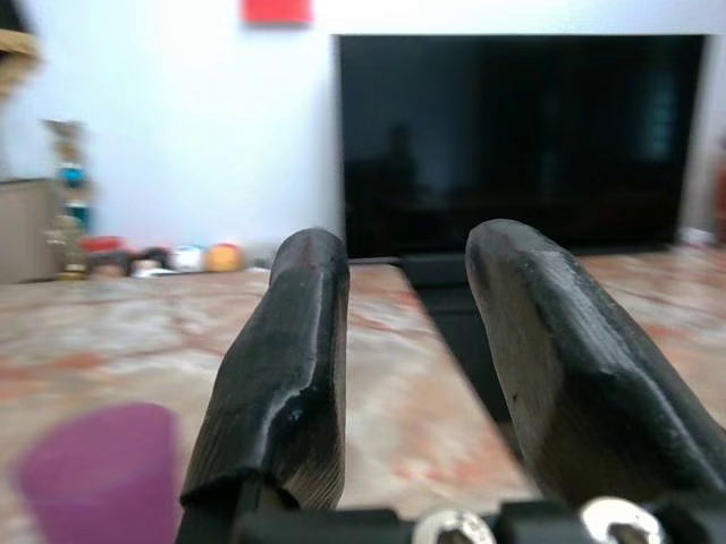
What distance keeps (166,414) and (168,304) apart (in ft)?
1.74

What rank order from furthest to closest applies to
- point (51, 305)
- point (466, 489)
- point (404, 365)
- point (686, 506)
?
point (51, 305) → point (404, 365) → point (466, 489) → point (686, 506)

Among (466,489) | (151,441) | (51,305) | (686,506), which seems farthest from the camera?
(51,305)

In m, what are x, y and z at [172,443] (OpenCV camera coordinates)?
(-0.099, 0.094, 0.237)

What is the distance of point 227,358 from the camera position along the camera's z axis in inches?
2.64

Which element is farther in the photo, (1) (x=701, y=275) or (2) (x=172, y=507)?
(1) (x=701, y=275)

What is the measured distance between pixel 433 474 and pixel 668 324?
0.44m

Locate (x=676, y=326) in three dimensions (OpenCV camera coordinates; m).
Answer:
(0.399, 0.080, 0.577)

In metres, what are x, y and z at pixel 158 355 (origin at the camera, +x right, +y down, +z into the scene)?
(-0.238, 0.106, 0.530)

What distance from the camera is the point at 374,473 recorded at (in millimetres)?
326

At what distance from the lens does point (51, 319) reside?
72.6 centimetres

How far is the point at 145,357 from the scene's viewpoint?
0.53m

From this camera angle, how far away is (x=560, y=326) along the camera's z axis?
63 millimetres

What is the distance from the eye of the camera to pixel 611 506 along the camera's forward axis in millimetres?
55

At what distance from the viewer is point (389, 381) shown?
0.46 metres

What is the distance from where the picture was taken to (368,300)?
27.30 inches

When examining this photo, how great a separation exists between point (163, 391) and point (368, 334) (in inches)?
9.32

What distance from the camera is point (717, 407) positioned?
406mm

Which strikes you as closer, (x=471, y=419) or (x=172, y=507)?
(x=172, y=507)

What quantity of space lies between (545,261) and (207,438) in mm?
58

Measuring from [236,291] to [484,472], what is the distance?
1.836 ft

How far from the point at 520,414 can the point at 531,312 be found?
0.02m
